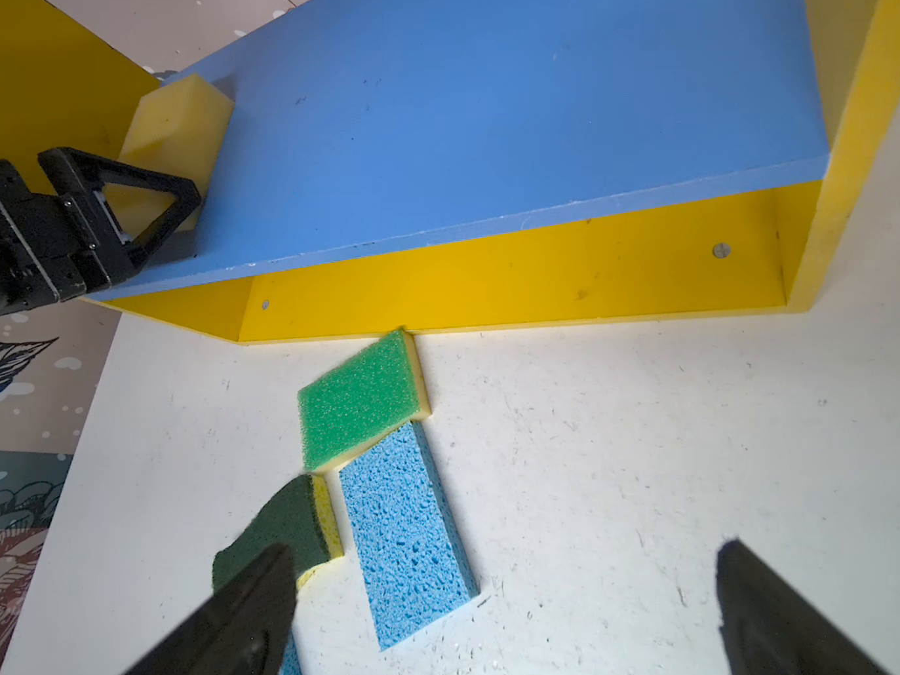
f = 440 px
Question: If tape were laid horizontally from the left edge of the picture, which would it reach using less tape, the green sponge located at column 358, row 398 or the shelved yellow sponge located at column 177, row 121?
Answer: The shelved yellow sponge.

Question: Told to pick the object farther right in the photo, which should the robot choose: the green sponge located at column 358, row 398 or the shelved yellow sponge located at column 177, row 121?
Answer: The green sponge.

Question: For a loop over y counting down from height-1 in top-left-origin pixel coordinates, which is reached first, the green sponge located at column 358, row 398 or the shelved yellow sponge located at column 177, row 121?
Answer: The green sponge.

